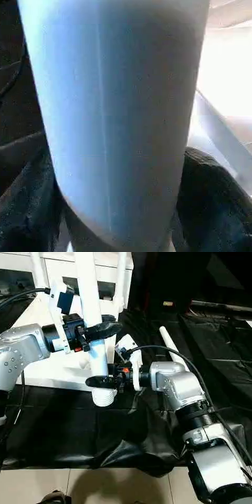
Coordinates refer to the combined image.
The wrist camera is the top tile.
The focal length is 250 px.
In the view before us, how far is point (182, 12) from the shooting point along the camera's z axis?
4.9cm

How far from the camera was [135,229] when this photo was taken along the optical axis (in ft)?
0.241

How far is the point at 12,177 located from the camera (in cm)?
25.7

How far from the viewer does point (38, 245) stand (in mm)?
60

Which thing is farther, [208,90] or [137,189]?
[208,90]

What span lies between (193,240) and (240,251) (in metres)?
0.018

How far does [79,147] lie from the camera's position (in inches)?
2.38

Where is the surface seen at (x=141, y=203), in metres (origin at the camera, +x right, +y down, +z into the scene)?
(0.004, 0.022, 0.069)

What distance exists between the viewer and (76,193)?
0.068 meters

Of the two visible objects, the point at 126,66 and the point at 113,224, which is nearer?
the point at 126,66

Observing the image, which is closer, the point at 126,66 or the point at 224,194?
the point at 126,66

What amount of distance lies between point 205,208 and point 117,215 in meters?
0.027

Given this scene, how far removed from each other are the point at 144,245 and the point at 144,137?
0.134 ft

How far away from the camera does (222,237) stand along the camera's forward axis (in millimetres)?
67

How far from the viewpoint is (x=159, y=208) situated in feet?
0.240

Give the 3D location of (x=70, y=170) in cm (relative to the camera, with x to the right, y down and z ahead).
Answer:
(-1.5, 1.2, 6.5)

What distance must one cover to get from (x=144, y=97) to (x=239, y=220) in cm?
4.0
